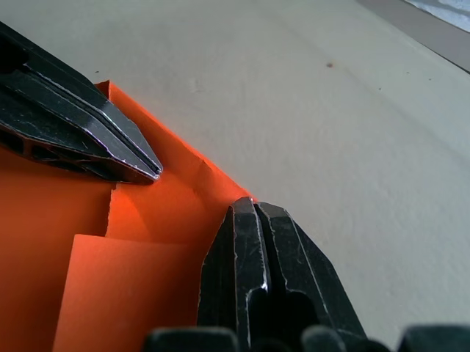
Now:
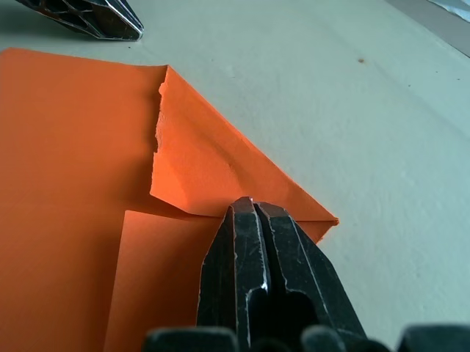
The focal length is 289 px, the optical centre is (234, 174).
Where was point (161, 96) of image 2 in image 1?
hidden
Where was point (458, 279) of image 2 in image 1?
[433, 294]
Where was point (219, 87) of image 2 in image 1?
[181, 103]
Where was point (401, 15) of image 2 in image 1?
[370, 15]
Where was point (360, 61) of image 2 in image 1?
[329, 65]
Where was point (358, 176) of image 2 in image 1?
[327, 190]
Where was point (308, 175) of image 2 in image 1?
[276, 193]
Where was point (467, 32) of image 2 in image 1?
[437, 29]
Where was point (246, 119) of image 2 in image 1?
[209, 137]
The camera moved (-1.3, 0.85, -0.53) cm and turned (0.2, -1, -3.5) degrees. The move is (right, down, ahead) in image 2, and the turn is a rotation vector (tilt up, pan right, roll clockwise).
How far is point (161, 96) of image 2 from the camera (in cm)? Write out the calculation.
In image 1: hidden, so can't triangulate
Estimated depth: about 12.8 cm
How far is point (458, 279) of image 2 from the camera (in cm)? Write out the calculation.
In image 1: (433, 294)
Lens distortion: small
With the camera's turn undone = (433, 294) rotated by (-0.2, 1, 3.5) degrees = (433, 309)
Disparity in y = 309 - 279 = 30 px
Pixels from centre = 309 - 174 = 135 px
Depth = (focal length * move down - pixels from centre * move ahead) / disparity = (289 * 0.85 - 135 * (-0.53)) / 30 = (245.65 - (-71.55)) / 30 = 317.2 / 30 = 10.6 cm
